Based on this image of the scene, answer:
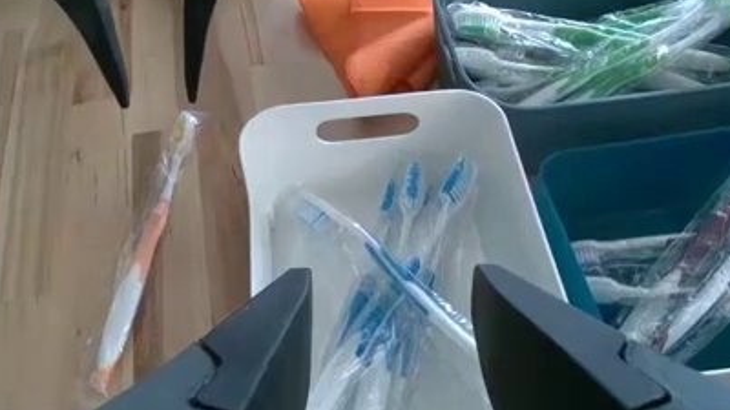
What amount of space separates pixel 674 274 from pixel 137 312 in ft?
0.937

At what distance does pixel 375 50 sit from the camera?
41.2 cm

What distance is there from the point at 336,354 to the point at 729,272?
0.190 meters

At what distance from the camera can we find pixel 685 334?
0.905ft

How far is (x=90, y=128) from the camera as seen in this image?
0.406m

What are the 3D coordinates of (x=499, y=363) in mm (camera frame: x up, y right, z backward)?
(-24, 21, -92)

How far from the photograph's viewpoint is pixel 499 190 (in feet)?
0.995

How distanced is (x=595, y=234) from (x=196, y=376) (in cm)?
31.5

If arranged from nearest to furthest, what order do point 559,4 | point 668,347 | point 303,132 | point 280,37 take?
point 668,347 < point 303,132 < point 559,4 < point 280,37

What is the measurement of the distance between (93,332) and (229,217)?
100mm

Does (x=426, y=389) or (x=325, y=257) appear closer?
(x=426, y=389)

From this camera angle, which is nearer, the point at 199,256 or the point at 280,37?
the point at 199,256

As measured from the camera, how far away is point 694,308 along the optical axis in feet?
0.916

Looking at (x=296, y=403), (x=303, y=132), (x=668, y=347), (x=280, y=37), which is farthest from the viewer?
(x=280, y=37)

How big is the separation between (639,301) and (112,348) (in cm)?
27.6

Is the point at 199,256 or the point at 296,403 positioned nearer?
the point at 296,403

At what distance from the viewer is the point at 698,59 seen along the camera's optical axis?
0.365 meters

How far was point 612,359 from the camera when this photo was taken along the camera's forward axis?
0.229ft

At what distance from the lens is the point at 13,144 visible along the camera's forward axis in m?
0.398

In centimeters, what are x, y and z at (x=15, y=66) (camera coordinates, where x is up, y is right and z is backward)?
(10.7, -27.0, -44.0)

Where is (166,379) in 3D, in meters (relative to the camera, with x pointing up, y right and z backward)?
(-0.019, -0.022, -0.064)

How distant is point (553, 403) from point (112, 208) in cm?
34.6

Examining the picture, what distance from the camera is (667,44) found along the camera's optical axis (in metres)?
0.364
